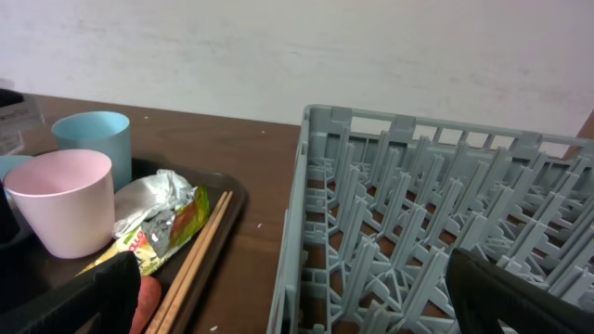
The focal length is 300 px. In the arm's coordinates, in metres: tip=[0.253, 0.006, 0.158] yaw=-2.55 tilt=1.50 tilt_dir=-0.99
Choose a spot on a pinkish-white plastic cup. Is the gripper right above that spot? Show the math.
Pinkish-white plastic cup: pixel (81, 203)
Spot straight below the gripper: below the image
Error right in the image ~ -0.174 m
Error up in the image ~ 0.137 m
Image right, in the arm's axes = (cos(yaw), sin(yaw)) = (cos(-2.55), sin(-2.55)) = (-0.830, -0.558)
Image up, in the arm's axes = (-sin(yaw), cos(yaw)) = (0.558, -0.830)
Move = error right * image right + error up * image up = -0.174 * (-0.830, -0.558) + 0.137 * (0.558, -0.830) = (0.221, -0.017) m
New position = tip + move = (0.253, 0.006) + (0.221, -0.017) = (0.474, -0.011) m
Distance to move = sqrt(0.221**2 + (-0.017)**2) = 0.222 m
Lined up (within 0.02 m)? 0.222 >= 0.02, so no
